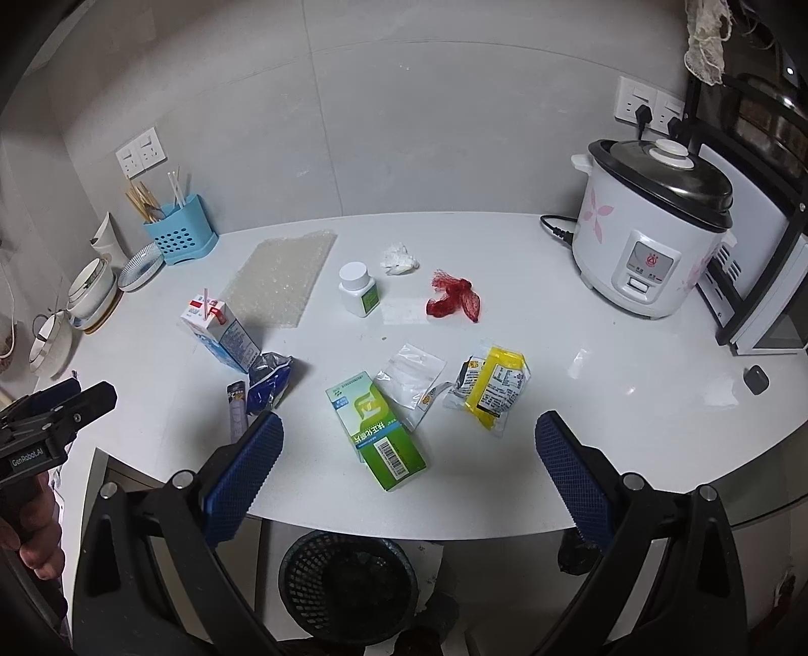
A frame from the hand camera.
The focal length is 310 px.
Input: First claim: the rice cooker at (651,230) is closer to the camera than the crumpled tissue at (401,259). Second claim: the crumpled tissue at (401,259) is closer to the camera than the rice cooker at (651,230). Which should be rejected, the first claim or the second claim?
a. the first claim
b. the second claim
Output: b. the second claim
Input: If someone blew on the rice cooker at (651,230) from the side facing the middle of the photo, which way would it drift in the image, right or left?
a. right
b. left
Output: a. right
Input: Starting at the middle of the photo, does the path to the rice cooker at (651,230) head towards or away from the left border?
a. towards
b. away from
Output: b. away from
